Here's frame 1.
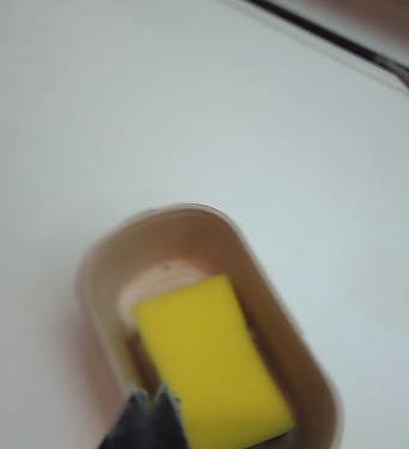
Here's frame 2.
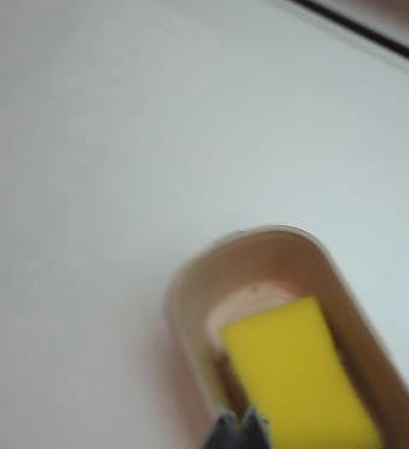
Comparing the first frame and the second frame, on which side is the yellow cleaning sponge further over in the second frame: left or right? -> right
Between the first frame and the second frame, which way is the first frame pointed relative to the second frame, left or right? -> right
